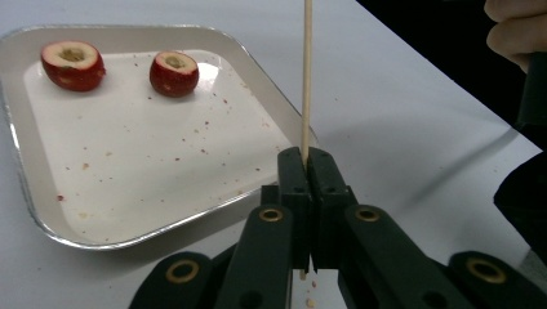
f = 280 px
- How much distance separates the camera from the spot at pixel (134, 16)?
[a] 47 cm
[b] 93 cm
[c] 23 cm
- [c]
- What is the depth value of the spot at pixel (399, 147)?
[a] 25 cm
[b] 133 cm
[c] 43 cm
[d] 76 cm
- [a]
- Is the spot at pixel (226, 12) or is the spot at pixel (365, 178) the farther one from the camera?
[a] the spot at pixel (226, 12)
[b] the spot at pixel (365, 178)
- [a]
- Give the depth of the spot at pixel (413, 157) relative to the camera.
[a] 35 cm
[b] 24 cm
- [b]
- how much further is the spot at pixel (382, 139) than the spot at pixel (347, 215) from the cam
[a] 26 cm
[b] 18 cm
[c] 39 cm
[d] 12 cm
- [b]
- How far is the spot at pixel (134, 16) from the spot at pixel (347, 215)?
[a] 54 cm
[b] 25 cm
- [b]
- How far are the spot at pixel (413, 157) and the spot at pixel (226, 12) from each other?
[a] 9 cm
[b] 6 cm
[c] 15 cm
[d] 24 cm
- [d]
